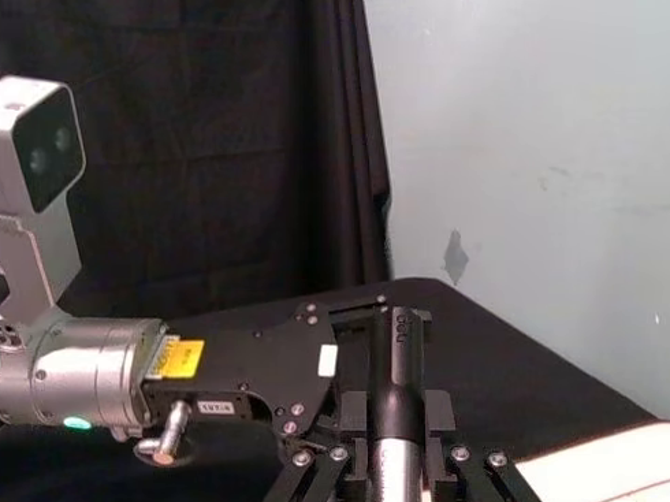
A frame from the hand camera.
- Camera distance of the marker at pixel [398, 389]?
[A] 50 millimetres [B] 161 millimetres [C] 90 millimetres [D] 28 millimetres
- B
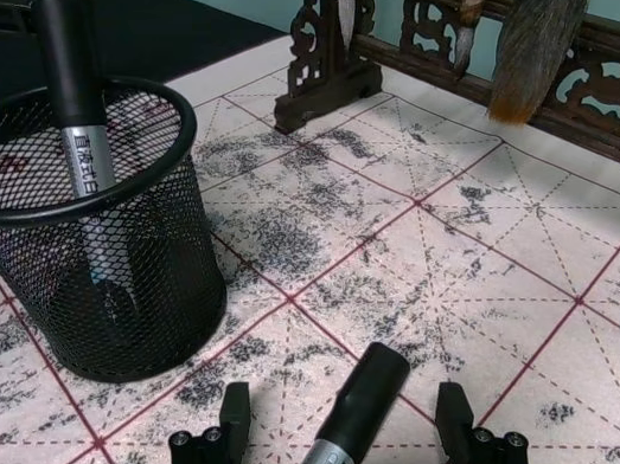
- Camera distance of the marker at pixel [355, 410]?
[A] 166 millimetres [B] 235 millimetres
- A
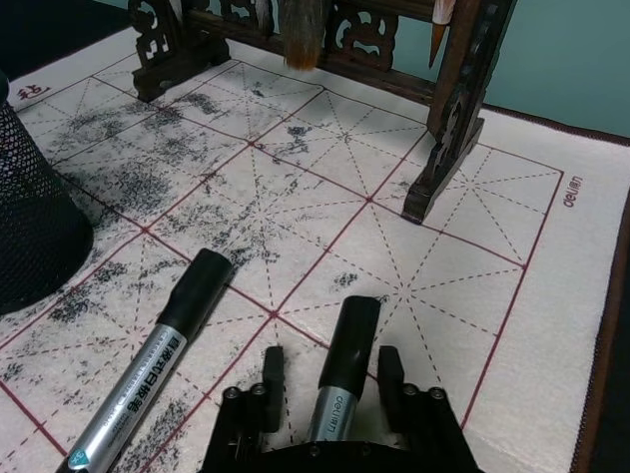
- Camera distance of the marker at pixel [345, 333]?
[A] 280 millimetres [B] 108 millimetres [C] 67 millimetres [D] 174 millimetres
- D
